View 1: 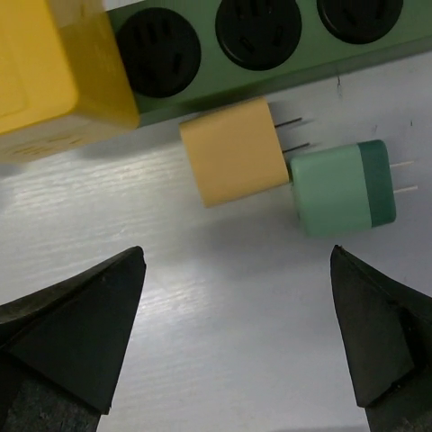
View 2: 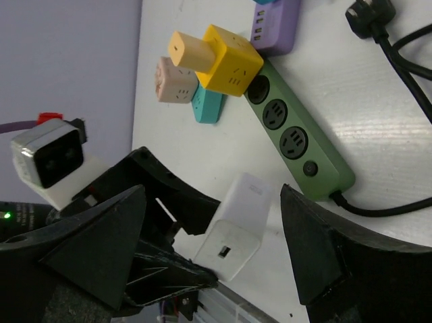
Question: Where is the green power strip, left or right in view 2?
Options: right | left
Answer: right

